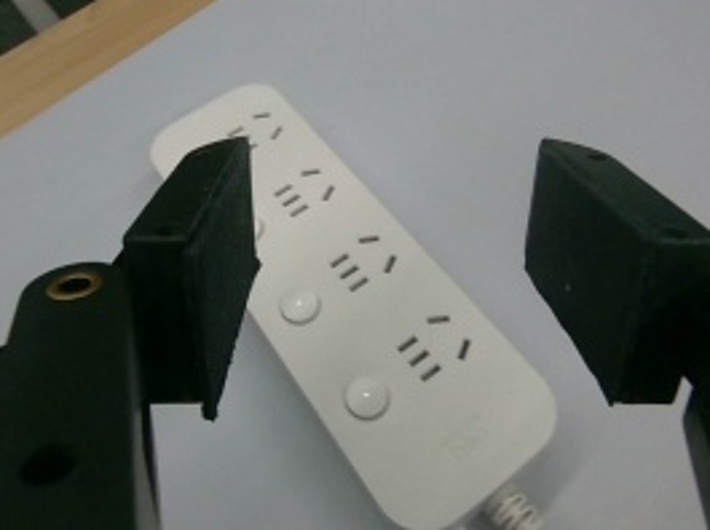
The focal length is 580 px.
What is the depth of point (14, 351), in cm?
6.3
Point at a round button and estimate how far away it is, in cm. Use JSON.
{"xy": [368, 392], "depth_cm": 19.5}
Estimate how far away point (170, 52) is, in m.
0.348
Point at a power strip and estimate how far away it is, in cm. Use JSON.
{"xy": [432, 402], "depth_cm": 19.2}
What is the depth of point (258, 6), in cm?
36.1
